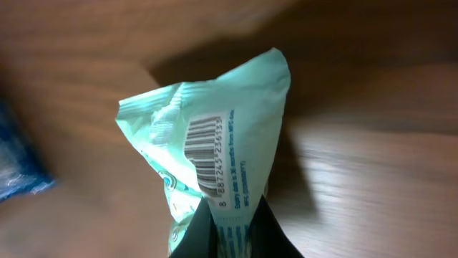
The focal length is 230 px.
[request] From the camera's view, which way should the blue packet at x=24, y=176 not be slid if it is meant to get closer to the barcode sideways: left or right?
[reply] left
[request] Which way should the blue packet at x=24, y=176 slide to get closer to the centre of the photo, right or left?
[reply] right
[request] With focus locked on the barcode, does the blue packet at x=24, y=176 sit behind the focus or in front of the focus?
[reply] behind the focus
